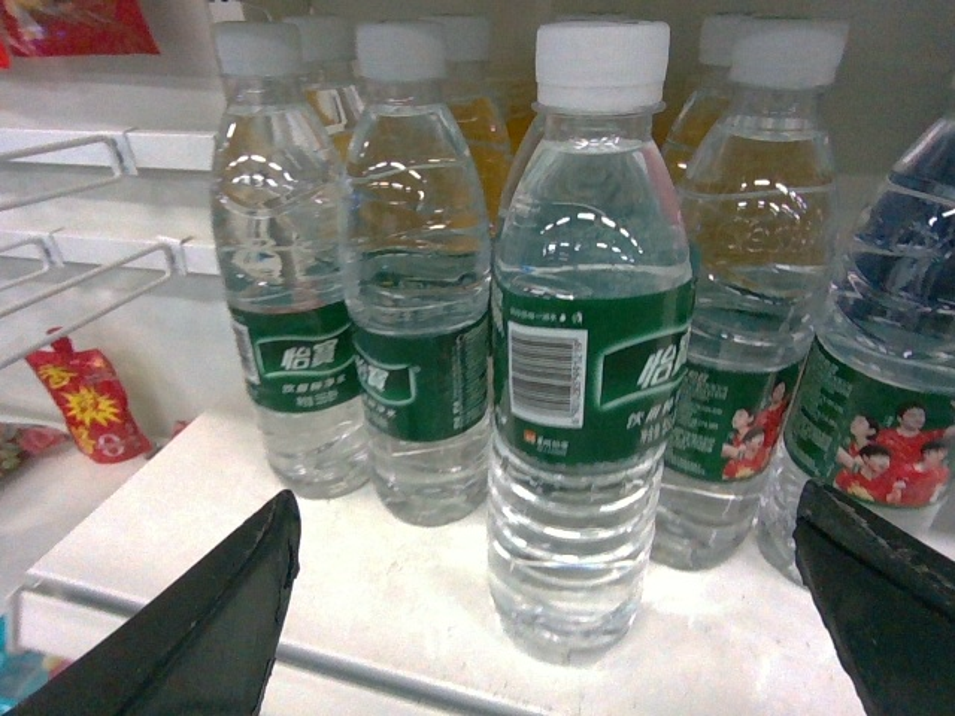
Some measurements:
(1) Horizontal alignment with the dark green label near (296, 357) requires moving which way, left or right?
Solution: left
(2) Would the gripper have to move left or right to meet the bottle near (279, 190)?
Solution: left
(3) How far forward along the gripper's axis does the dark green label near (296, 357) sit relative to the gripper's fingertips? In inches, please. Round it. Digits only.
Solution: 6
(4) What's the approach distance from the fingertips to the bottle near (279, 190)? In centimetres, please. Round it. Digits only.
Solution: 18
